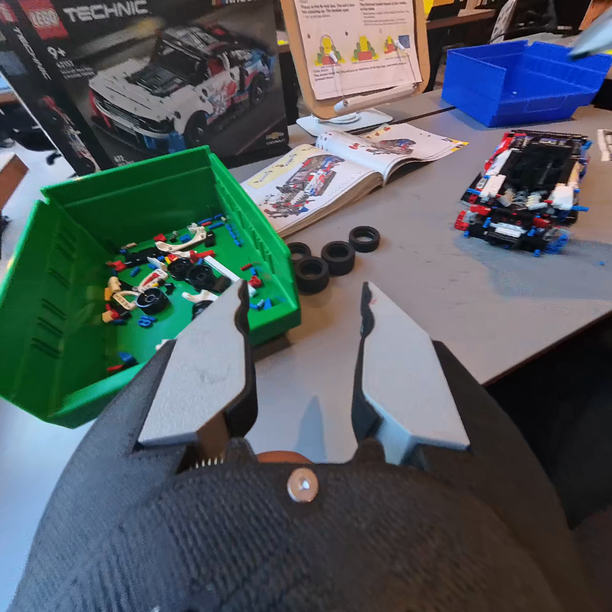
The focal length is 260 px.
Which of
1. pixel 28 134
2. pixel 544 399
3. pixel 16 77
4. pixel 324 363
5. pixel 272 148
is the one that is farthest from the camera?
pixel 28 134

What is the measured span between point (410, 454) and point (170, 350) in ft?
0.255

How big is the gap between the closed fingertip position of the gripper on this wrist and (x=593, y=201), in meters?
0.500

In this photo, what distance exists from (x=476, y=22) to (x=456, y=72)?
2.173 metres

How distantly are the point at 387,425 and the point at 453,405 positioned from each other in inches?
0.76

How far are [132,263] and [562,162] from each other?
568mm

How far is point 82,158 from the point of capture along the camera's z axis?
0.501m

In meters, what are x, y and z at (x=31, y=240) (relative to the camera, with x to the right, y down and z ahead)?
(-0.266, -0.064, 0.249)

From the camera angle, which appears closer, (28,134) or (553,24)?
(553,24)

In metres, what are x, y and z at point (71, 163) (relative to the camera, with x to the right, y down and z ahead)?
(-0.455, -0.276, 0.498)

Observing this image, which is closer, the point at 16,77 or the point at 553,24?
the point at 16,77

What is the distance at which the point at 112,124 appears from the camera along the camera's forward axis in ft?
1.602

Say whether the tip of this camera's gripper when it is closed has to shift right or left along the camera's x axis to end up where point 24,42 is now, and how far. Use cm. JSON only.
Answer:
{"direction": "left", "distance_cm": 42.4}

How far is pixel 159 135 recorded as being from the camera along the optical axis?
0.527 meters

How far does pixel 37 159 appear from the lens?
6.134 feet

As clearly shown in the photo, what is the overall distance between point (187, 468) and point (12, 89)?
0.684 meters

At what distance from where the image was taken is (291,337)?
0.271m

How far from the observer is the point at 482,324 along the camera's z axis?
26.4 cm

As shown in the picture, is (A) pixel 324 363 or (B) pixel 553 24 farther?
(B) pixel 553 24

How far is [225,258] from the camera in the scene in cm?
35.8

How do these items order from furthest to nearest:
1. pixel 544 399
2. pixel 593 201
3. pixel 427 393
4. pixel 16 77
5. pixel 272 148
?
pixel 272 148 > pixel 16 77 > pixel 593 201 > pixel 544 399 > pixel 427 393

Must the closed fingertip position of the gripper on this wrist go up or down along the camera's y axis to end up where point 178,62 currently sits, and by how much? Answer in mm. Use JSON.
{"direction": "up", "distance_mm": 424}

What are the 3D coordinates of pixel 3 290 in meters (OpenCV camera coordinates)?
(-0.232, -0.012, 0.197)

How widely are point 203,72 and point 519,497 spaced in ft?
2.254

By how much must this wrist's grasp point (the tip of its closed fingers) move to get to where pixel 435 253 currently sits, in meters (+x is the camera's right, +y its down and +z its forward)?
(0.170, -0.054, 0.185)

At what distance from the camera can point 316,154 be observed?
0.480 meters

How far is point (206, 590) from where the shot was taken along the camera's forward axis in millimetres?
38
